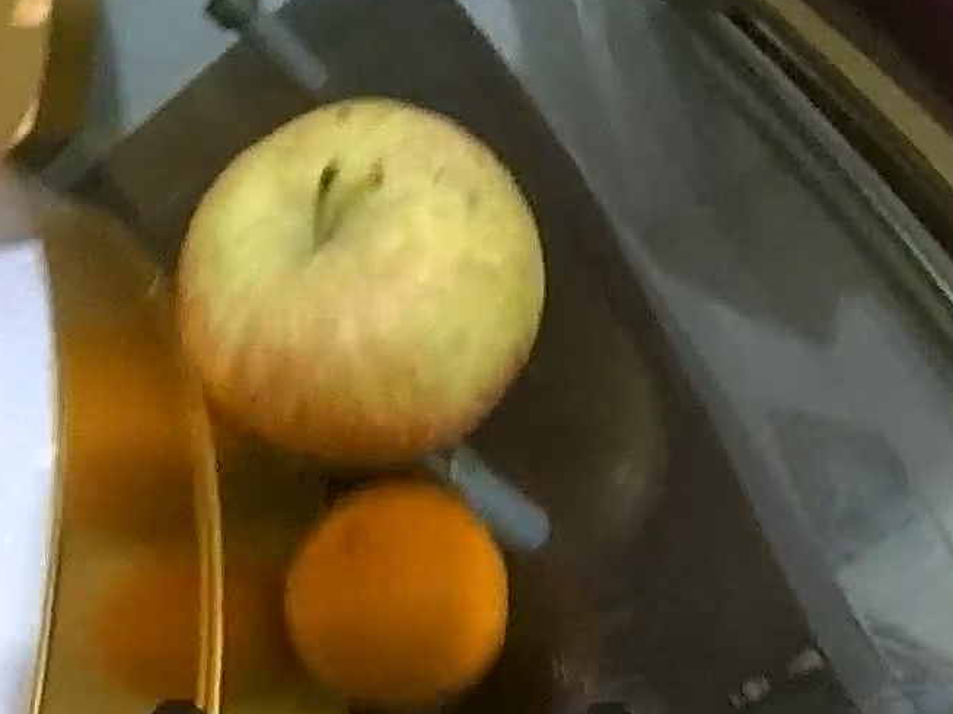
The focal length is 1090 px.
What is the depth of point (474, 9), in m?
0.374
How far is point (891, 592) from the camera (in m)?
0.215
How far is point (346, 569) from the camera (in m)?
0.211
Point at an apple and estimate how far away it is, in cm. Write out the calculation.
Location: (362, 270)
Edges: (270, 441), (454, 123)
Apparent size = √((454 − 270)² + (441 − 123)²) = 367 px
Real size ≈ 7.4 cm
Depth = focal length × real size ÷ apparent size = 1090 × 7.4 ÷ 367 = 22.0 cm
